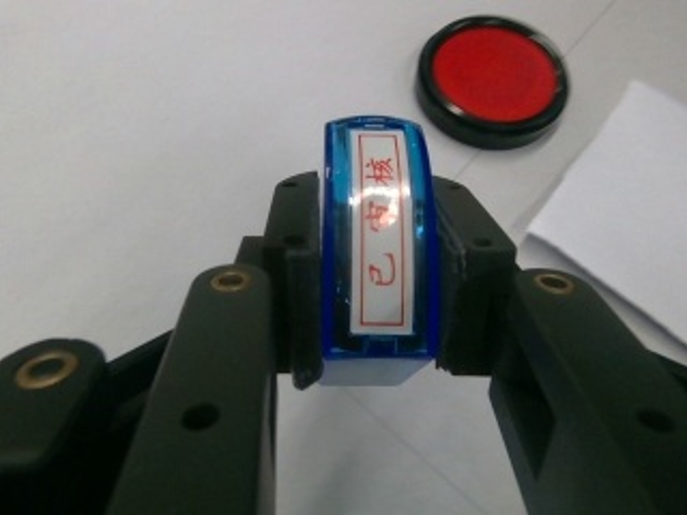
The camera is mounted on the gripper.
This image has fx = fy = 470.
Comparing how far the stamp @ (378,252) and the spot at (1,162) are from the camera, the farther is the spot at (1,162).
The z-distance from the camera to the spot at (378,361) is 3.9 inches.
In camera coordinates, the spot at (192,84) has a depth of 8.5 inches.
